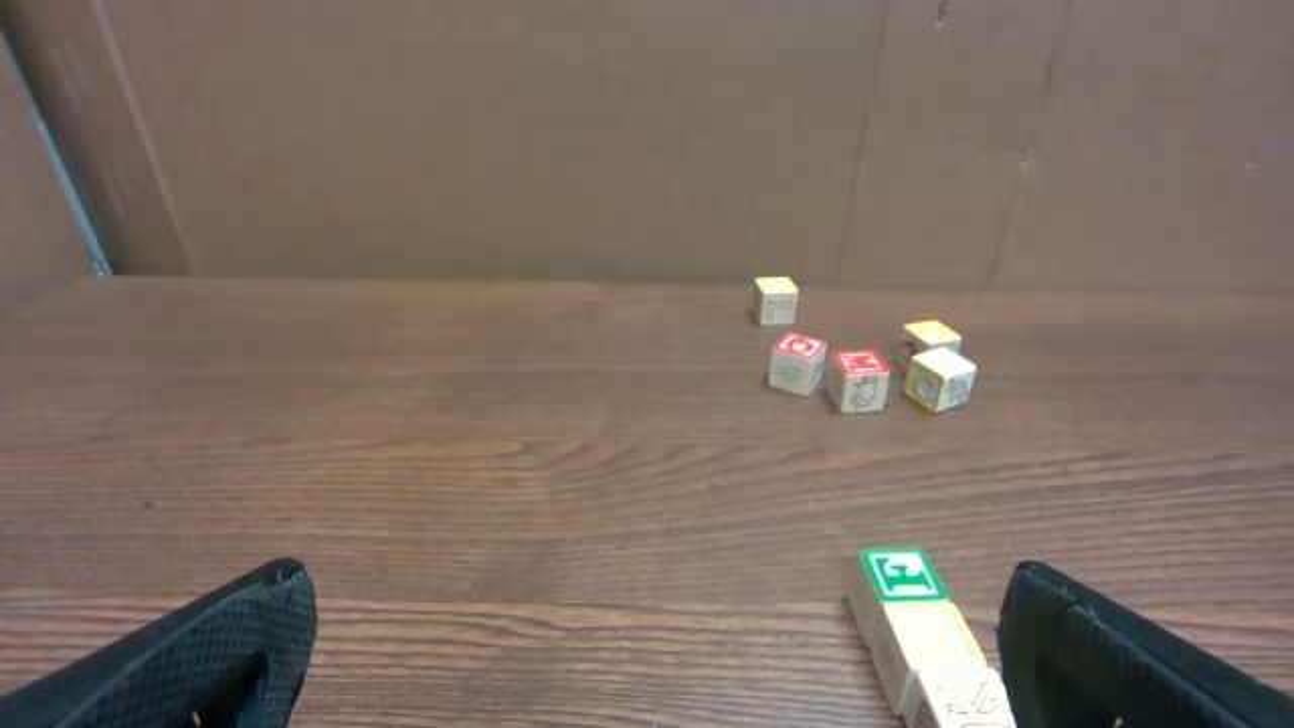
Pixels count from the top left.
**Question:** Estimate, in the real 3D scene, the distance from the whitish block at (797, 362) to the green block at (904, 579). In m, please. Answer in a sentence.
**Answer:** I'd say 0.193 m.

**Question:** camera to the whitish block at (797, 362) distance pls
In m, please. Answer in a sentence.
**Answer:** I'd say 0.445 m.

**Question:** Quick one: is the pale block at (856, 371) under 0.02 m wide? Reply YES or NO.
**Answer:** NO

